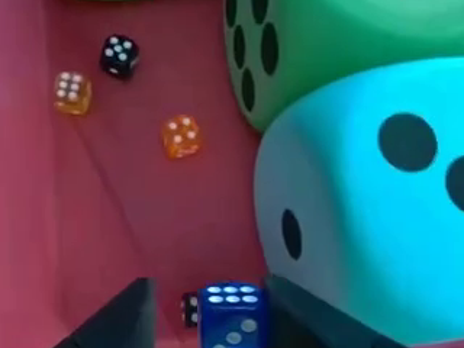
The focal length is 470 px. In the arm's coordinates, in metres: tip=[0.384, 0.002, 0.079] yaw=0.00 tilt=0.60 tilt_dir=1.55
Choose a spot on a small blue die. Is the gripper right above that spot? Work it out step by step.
Small blue die: pixel (234, 302)
Spot straight below the gripper: (217, 304)
Gap right in the picture ≈ 0.002 m
Gap up in the picture ≈ 0.000 m
Picture right, in the arm's axes = (cos(yaw), sin(yaw)) = (cos(0.00), sin(0.00)) = (1.000, 0.000)
Picture up, in the arm's axes = (-sin(yaw), cos(yaw)) = (0.000, 1.000)
Move = gap right × picture right + gap up × picture up = 0.002 × (1.000, 0.000) + 0.000 × (0.000, 1.000) = (0.002, 0.000) m
Target = tip + move = (0.384, 0.002) + (0.002, 0.000) = (0.386, 0.002) m
Distance to move = √(0.002² + 0.000²) = 0.002 m
Lined up (within 0.02 m)? 0.002 < 0.02, so yes
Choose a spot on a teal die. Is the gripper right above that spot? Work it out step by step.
Teal die: pixel (429, 200)
Spot straight below the gripper: (217, 304)
Gap right in the picture ≈ 0.059 m
Gap up in the picture ≈ 0.028 m
Picture right, in the arm's axes = (cos(yaw), sin(yaw)) = (cos(0.00), sin(0.00)) = (1.000, 0.000)
Picture up, in the arm's axes = (-sin(yaw), cos(yaw)) = (0.000, 1.000)
Move = gap right × picture right + gap up × picture up = 0.059 × (1.000, 0.000) + 0.028 × (0.000, 1.000) = (0.059, 0.028) m
Target = tip + move = (0.384, 0.002) + (0.059, 0.028) = (0.443, 0.030) m
Distance to move = √(0.059² + 0.028²) = 0.065 m
Lined up (within 0.02 m)? 0.065 ≥ 0.02, so no
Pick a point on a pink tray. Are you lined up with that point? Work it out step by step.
Pink tray: pixel (105, 215)
Spot straight below the gripper: (217, 304)
Gap right in the picture ≈ -0.038 m
Gap up in the picture ≈ 0.043 m
Picture right, in the arm's axes = (cos(yaw), sin(yaw)) = (cos(0.00), sin(0.00)) = (1.000, 0.000)
Picture up, in the arm's axes = (-sin(yaw), cos(yaw)) = (0.000, 1.000)
Move = gap right × picture right + gap up × picture up = -0.038 × (1.000, 0.000) + 0.043 × (0.000, 1.000) = (-0.038, 0.043) m
Target = tip + move = (0.384, 0.002) + (-0.038, 0.043) = (0.346, 0.045) m
Distance to move = √((-0.038)² + 0.043²) = 0.057 m
Lined up (within 0.02 m)? 0.057 ≥ 0.02, so no
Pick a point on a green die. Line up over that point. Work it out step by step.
Green die: pixel (326, 21)
Spot straight below the gripper: (217, 304)
Gap right in the picture ≈ 0.035 m
Gap up in the picture ≈ 0.083 m
Picture right, in the arm's axes = (cos(yaw), sin(yaw)) = (cos(0.00), sin(0.00)) = (1.000, 0.000)
Picture up, in the arm's axes = (-sin(yaw), cos(yaw)) = (0.000, 1.000)
Move = gap right × picture right + gap up × picture up = 0.035 × (1.000, 0.000) + 0.083 × (0.000, 1.000) = (0.035, 0.083) m
Target = tip + move = (0.384, 0.002) + (0.035, 0.083) = (0.419, 0.085) m
Distance to move = √(0.035² + 0.083²) = 0.090 m
Already lined up (within 0.02 m)? 0.090 ≥ 0.02, so no
